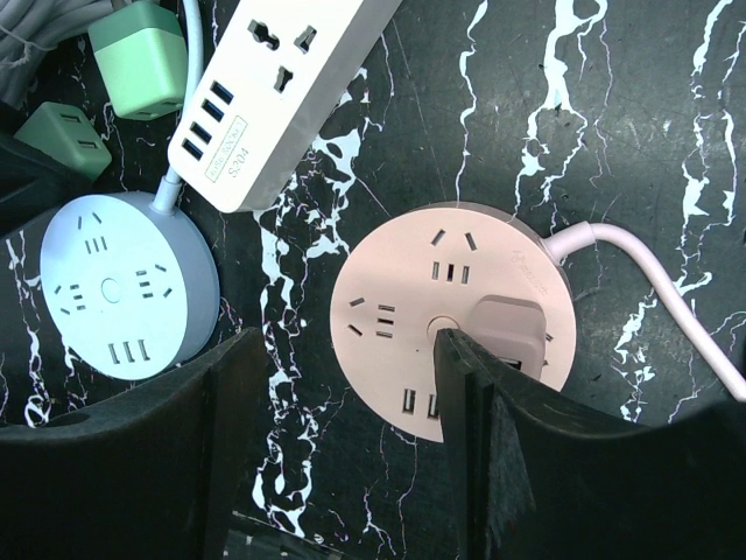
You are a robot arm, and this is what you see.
- If the pale plug and the white power strip traded places, would the white power strip end up to the right or left of the pale plug?
- Right
- Suppose the image is mirrored top-to-bottom; is the pale plug then positioned lower in it than the white power strip?
- No
- If I drag the pale plug straight away from the white power strip, which way does it move in the image, left or right?
- Right
